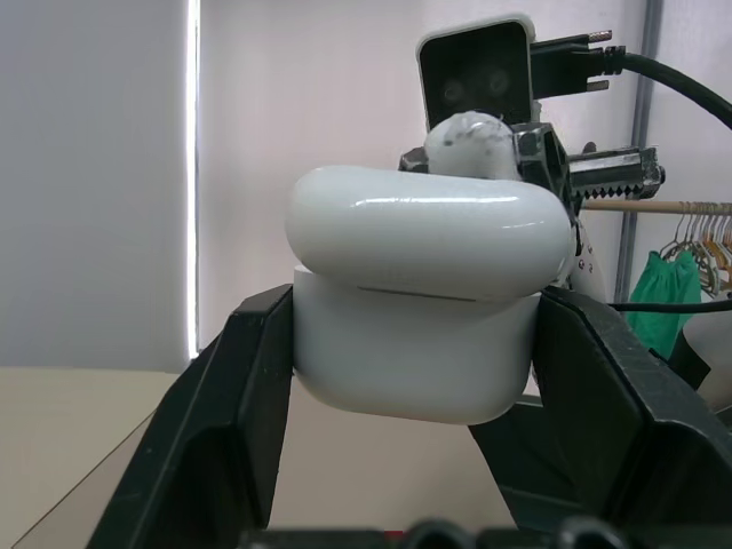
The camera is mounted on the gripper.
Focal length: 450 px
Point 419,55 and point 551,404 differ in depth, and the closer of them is point 551,404.
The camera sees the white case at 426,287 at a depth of 81 mm.
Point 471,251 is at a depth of 74 mm.
